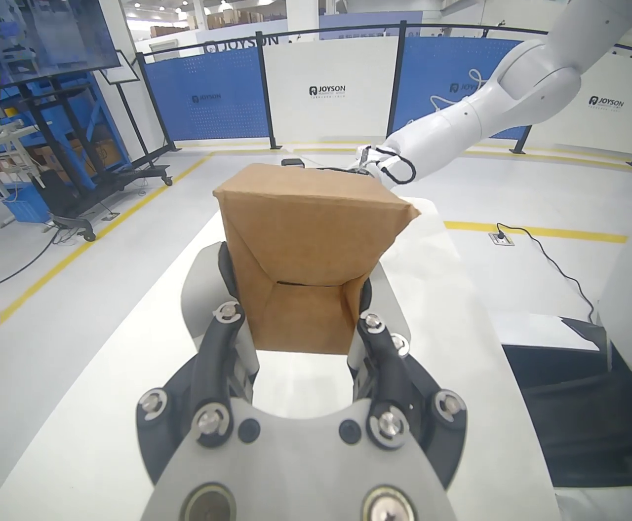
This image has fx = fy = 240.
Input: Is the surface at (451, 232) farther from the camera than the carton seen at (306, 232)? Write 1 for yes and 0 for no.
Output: 1
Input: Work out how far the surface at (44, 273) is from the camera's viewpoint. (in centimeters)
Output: 146.2
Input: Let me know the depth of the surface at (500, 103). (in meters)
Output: 0.321
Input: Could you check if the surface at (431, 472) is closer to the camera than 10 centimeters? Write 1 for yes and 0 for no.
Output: 1
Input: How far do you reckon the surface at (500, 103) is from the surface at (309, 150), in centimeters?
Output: 284.6
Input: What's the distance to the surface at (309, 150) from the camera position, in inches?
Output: 114.2
